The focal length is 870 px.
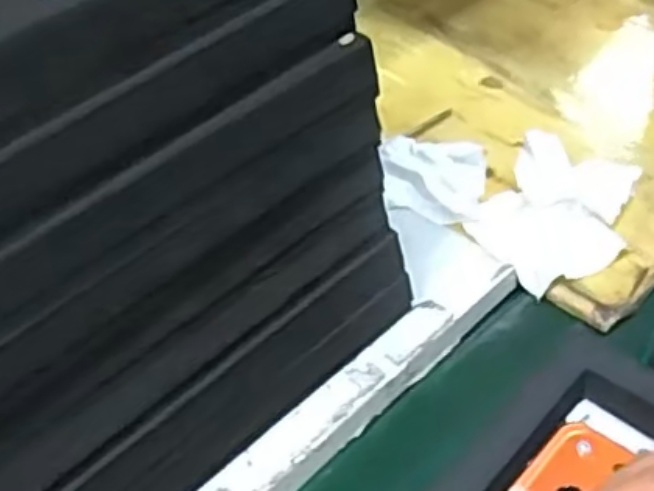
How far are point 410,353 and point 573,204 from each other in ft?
0.521

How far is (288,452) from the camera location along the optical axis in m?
0.475

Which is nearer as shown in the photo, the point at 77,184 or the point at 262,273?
the point at 77,184

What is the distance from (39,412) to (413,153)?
0.348 metres

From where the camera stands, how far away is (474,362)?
1.658 ft

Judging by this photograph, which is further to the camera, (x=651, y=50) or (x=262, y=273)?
(x=651, y=50)

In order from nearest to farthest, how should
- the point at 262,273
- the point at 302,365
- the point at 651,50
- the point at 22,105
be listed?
the point at 22,105 → the point at 262,273 → the point at 302,365 → the point at 651,50

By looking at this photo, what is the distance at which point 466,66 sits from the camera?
0.727 m

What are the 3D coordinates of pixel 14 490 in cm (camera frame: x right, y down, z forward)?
(-12.6, 10.3, 39.6)

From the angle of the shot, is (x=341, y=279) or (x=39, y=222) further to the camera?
(x=341, y=279)

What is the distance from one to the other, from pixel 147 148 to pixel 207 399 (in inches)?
6.08

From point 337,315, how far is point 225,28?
185mm

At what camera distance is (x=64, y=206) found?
1.157 feet

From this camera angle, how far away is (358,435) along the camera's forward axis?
49.4cm

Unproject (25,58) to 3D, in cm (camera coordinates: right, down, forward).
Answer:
(-9.8, -6.3, 32.2)

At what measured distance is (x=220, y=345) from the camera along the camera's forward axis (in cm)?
44.6

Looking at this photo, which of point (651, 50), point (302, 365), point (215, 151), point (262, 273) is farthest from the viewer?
point (651, 50)

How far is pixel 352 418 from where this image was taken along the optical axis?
488 millimetres

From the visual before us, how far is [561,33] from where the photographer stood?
741mm

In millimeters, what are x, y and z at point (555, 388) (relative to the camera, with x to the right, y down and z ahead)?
(115, 72, 422)

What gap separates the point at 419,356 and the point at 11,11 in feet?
0.917

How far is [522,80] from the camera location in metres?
0.696

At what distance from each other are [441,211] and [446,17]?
0.263m
